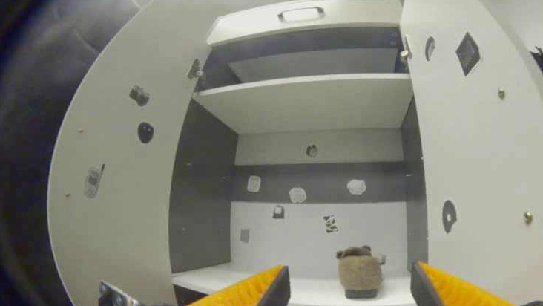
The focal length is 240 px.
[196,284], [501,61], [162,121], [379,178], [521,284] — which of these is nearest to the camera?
[521,284]

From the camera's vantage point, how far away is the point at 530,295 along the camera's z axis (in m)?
0.045

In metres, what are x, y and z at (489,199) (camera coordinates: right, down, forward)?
(0.158, 0.038, 0.116)

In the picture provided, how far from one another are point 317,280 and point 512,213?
47.4cm

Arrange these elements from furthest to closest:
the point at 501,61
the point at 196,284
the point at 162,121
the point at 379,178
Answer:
the point at 379,178, the point at 162,121, the point at 196,284, the point at 501,61

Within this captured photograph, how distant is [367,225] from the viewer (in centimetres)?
52.8

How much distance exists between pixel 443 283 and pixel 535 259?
0.061m

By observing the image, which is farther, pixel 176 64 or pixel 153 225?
pixel 176 64

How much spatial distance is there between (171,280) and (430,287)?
455mm

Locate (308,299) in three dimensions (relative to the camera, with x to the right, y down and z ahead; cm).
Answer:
(4.1, 27.6, 32.4)

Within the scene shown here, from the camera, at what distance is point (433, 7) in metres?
0.196

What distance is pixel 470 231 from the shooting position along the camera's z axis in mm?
141

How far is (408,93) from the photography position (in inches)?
16.40

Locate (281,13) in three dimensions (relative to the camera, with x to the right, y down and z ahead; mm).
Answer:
(-8, -399, 513)

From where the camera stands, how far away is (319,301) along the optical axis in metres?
0.312

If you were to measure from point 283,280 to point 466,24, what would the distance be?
28.0 centimetres

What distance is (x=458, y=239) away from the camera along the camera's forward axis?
16.3 centimetres

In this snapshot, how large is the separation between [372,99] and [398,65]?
5.94 inches

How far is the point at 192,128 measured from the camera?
0.537 m

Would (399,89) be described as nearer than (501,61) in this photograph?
No

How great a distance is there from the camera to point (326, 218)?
1.887ft

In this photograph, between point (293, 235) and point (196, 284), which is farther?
point (293, 235)

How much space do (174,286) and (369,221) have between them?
1.604 ft
